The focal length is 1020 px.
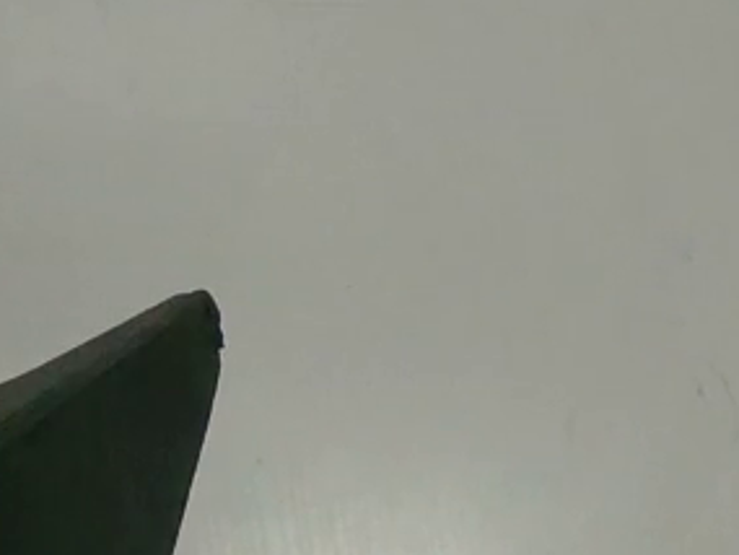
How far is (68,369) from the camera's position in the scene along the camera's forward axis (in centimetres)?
11.6

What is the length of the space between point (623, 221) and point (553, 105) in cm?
7.0

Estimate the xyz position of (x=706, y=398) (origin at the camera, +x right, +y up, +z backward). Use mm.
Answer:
(167, -60, -491)

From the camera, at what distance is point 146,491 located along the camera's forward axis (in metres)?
0.13

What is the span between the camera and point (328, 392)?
0.43m

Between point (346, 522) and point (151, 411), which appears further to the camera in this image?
point (346, 522)

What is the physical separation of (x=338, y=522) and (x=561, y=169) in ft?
0.67

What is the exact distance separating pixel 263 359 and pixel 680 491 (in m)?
0.20

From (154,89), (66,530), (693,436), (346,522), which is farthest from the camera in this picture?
(693,436)

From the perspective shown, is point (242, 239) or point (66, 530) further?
point (242, 239)

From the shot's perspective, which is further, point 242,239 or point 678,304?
point 678,304

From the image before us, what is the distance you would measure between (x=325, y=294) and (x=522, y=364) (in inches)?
3.79

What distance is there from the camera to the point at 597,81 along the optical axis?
527 mm

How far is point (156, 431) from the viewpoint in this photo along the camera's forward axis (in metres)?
0.13

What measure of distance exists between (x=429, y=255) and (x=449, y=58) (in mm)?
106

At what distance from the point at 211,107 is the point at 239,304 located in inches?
3.50

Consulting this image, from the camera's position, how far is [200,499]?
0.41 meters

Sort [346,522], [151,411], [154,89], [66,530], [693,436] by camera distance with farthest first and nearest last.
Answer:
[693,436] > [154,89] > [346,522] > [151,411] > [66,530]

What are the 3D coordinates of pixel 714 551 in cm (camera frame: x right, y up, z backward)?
(16.2, -12.9, -46.8)

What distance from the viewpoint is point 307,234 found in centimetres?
45.1

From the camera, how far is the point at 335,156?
1.530 ft

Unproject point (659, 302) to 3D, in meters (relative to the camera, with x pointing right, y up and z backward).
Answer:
(0.146, -0.013, -0.499)

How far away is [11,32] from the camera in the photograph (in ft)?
1.44
